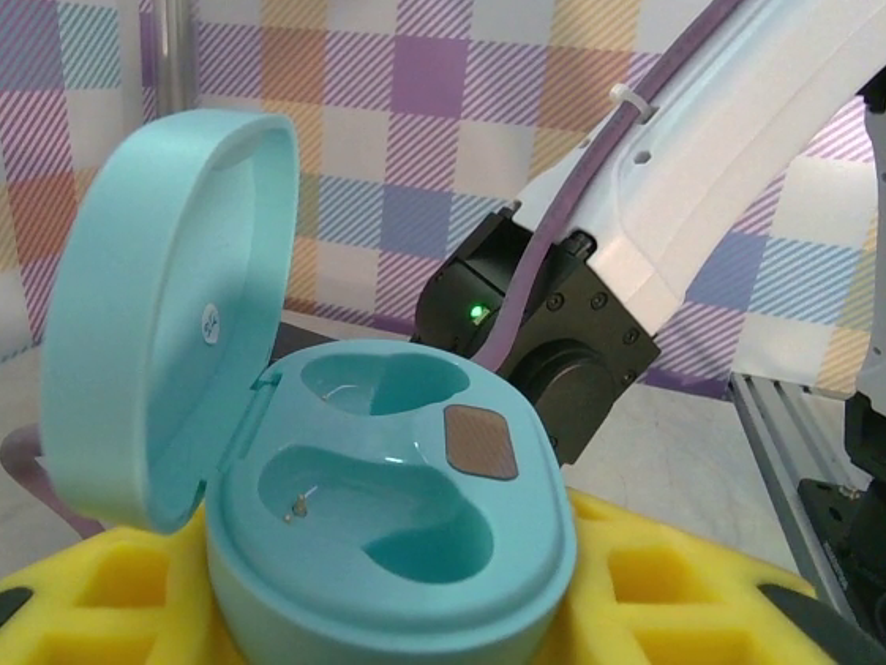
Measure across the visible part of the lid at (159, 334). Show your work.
Actual size ≈ 4.6 cm
Edges: (118, 521), (210, 109)
Size in pixels = √((210 − 118)² + (521 − 109)²) = 422 px
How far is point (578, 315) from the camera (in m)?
0.211
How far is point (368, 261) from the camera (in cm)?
82.5
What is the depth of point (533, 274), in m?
0.216
